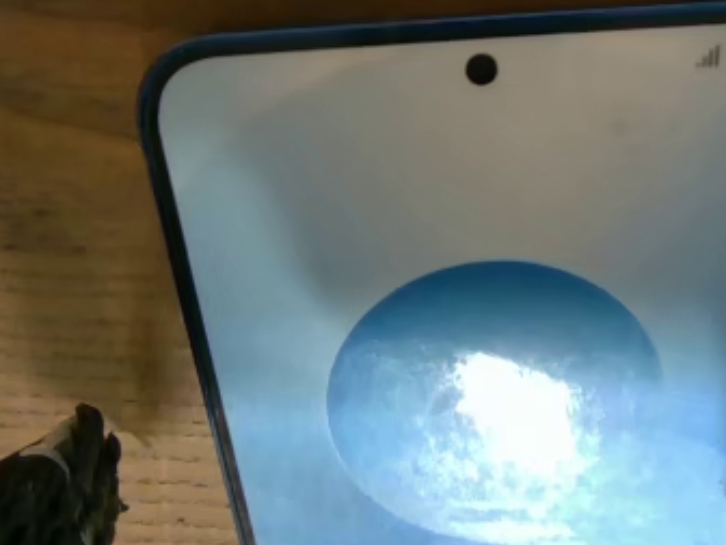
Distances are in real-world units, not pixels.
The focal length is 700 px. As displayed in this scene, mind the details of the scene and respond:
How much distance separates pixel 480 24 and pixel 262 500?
7.3 cm

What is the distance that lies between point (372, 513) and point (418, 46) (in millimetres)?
66

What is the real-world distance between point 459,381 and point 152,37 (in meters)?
0.057

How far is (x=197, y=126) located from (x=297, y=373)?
34 millimetres

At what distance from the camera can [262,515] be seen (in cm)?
10.7

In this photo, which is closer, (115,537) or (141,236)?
(141,236)

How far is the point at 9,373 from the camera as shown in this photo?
0.109 metres

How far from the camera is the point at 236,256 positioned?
8.8 cm

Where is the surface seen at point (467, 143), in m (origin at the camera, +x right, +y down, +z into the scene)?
(0.012, -0.015, 0.078)

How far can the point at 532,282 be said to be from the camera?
0.276ft

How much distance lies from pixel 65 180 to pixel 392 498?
0.061 m

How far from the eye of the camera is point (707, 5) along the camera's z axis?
7.5 centimetres

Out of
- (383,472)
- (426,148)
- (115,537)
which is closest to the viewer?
(426,148)

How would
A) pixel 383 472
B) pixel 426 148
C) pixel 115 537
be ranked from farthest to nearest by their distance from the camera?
pixel 115 537
pixel 383 472
pixel 426 148

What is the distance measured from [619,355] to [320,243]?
40 millimetres

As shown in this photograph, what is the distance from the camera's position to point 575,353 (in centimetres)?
8.8

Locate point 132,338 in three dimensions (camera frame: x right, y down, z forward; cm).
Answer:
(-3.2, 0.9, 10.4)

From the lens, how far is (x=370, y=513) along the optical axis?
0.339 ft

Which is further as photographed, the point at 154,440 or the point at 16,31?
the point at 154,440

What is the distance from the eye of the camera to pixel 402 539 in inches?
4.13

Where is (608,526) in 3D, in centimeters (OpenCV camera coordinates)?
(3.6, 3.7, 10.0)

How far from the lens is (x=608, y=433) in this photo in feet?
0.304

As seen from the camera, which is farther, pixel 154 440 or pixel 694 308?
pixel 154 440
